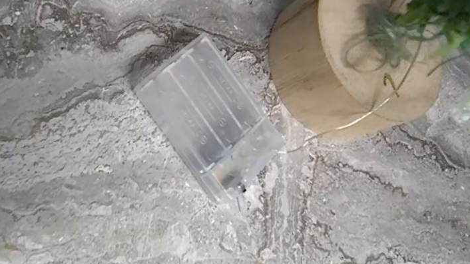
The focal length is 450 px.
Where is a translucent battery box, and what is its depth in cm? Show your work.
Location: (208, 115)
Edges: (167, 60), (255, 178)
Span in pixels = sqrt((255 - 167)^2 + (178 - 60)^2) = 147 px
Actual span ≈ 7.6 cm
Depth = focal length * actual span / span in pixels = 450 * 7.6 / 147 = 23.3 cm
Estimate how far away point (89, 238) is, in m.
0.219
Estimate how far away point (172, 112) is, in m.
0.239
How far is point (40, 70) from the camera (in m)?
0.233
